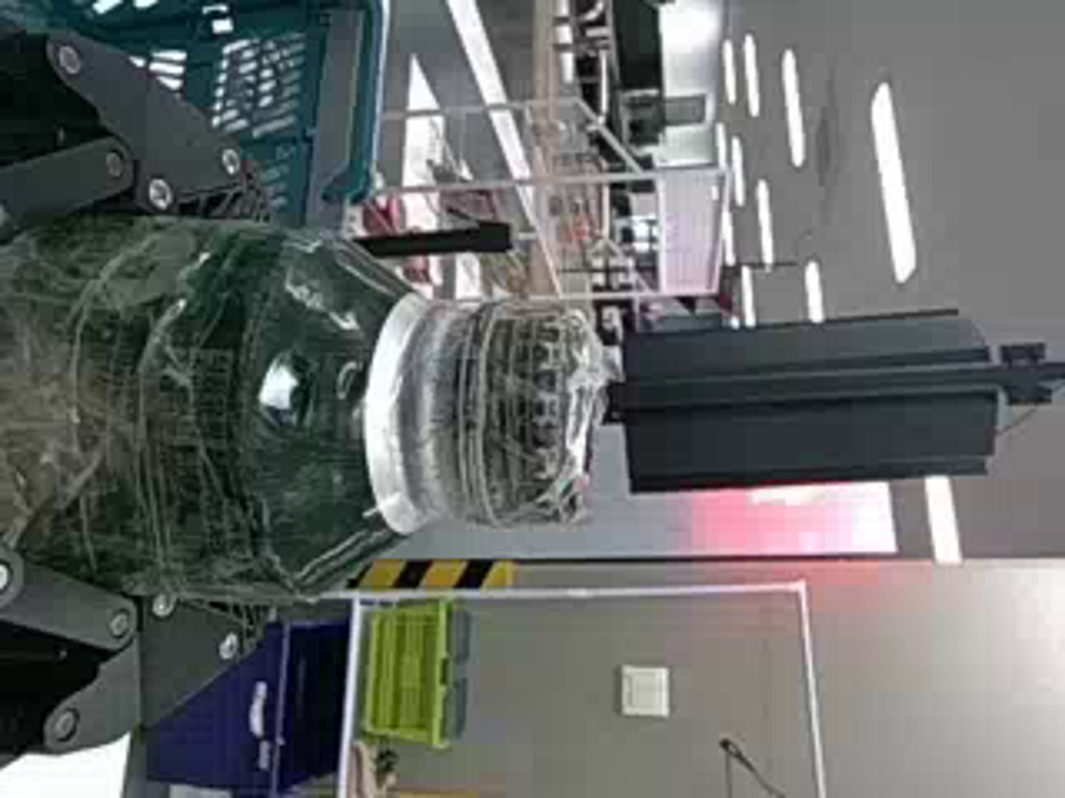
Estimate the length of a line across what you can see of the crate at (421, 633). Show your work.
Physical size ≈ 30.8 cm
Edges: (413, 738), (423, 605)
Apparent size = sqrt((423 - 413)^2 + (738 - 605)^2) = 133 px
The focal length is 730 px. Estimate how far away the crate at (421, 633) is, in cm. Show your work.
Depth = focal length * physical size / apparent size = 730 * 30.8 / 133 = 169.1 cm
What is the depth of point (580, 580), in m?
2.101
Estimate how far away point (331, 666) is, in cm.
188.1
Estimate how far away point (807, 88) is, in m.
6.591
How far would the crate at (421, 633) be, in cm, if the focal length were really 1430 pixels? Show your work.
Depth = focal length * physical size / apparent size = 1430 * 30.8 / 133 = 331.2 cm
